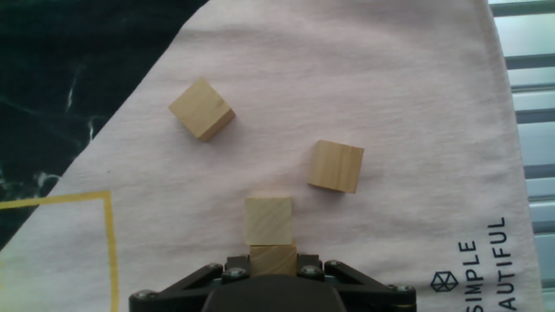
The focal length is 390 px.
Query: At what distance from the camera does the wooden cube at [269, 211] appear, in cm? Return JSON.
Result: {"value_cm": 25.1}
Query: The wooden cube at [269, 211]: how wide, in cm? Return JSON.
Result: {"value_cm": 3.0}
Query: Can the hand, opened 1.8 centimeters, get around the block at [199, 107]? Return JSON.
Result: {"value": false}
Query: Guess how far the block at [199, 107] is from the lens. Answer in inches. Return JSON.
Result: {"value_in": 10.0}
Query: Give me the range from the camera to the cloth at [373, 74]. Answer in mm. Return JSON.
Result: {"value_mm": 284}
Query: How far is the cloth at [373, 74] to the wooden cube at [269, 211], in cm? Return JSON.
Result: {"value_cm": 12.5}
